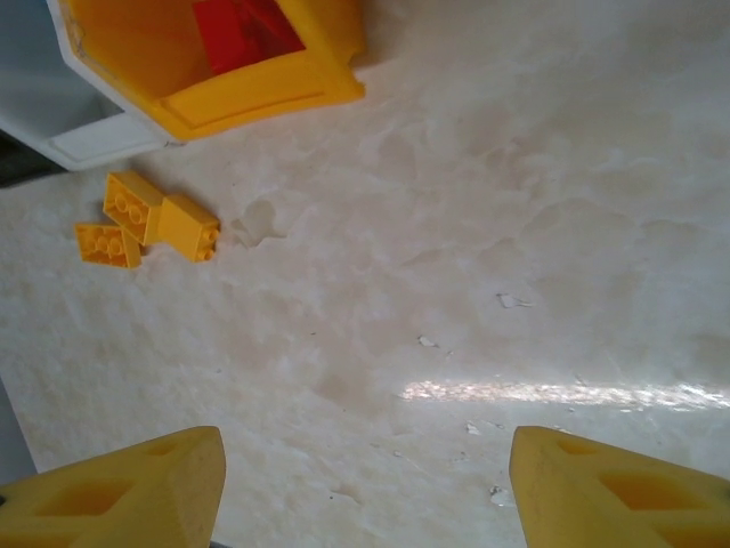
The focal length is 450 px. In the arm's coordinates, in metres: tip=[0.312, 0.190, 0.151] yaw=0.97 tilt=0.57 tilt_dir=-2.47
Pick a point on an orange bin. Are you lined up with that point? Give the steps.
Orange bin: pixel (143, 45)
Where the gripper would land: (523, 278)
Error right in the image ≈ -0.171 m
Error up in the image ≈ 0.107 m
Image right, in the arm's axes = (cos(yaw), sin(yaw)) = (cos(0.97), sin(0.97)) = (0.565, 0.825)
Image up, in the arm's axes = (-sin(yaw), cos(yaw)) = (-0.825, 0.565)
Move = error right * image right + error up * image up = -0.171 * (0.565, 0.825) + 0.107 * (-0.825, 0.565) = (-0.185, -0.081) m
New position = tip + move = (0.312, 0.190) + (-0.185, -0.081) = (0.127, 0.109) m
Length of the move = sqrt((-0.185)^2 + (-0.081)^2) = 0.202 m
Lined up (within 0.02 m)? 0.202 >= 0.02, so no
